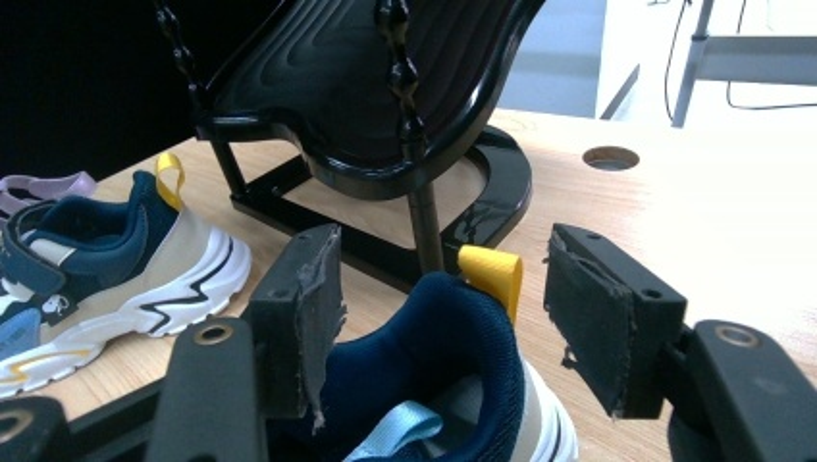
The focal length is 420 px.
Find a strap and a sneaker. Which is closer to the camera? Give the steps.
Strap: at (409, 424), depth ≈ 16.1 cm
Sneaker: at (118, 268), depth ≈ 26.0 cm
Comparison: 16.1 < 26.0
Closer: strap
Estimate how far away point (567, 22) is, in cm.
151.1
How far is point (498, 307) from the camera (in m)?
0.14
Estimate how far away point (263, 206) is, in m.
0.40
